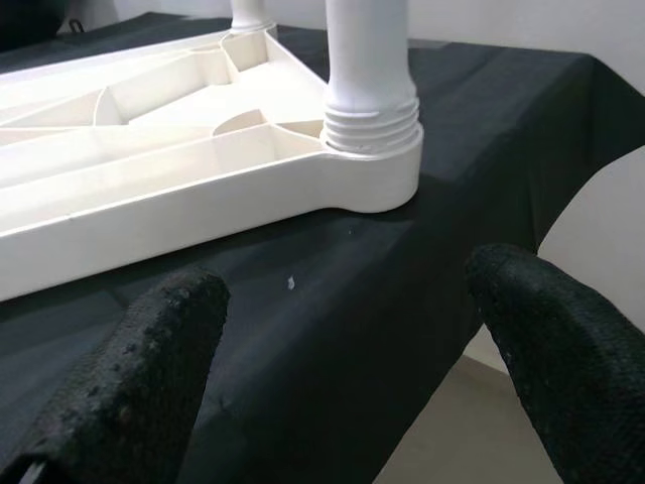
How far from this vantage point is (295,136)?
0.250 metres

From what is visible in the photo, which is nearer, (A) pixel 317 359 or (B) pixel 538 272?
(B) pixel 538 272

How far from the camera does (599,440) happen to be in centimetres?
6.1

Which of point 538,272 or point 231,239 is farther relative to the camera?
point 231,239

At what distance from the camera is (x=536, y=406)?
76 millimetres

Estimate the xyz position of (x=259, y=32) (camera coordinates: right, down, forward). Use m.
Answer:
(-0.077, -0.243, 0.474)

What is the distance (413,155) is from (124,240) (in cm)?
16.2

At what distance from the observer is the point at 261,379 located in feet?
0.559

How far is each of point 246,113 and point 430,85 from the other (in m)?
0.197

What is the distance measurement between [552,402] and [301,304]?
13.6 centimetres

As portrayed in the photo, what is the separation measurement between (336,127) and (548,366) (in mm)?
175

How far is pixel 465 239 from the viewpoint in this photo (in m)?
0.259

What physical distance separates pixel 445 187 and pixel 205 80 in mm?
309

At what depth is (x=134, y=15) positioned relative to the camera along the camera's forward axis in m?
0.917

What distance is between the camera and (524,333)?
79 millimetres

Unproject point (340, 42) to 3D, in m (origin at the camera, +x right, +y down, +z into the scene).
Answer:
(0.007, -0.097, 0.199)

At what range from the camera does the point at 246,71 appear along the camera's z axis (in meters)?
0.468

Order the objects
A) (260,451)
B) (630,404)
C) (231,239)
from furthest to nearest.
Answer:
(231,239), (260,451), (630,404)

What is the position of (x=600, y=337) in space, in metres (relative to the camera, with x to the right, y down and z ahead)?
(0.042, 0.014, 0.062)

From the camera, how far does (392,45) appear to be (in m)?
0.198

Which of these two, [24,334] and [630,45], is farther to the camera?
[630,45]

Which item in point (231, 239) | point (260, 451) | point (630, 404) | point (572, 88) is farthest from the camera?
point (572, 88)

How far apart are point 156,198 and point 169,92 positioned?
25.7 cm
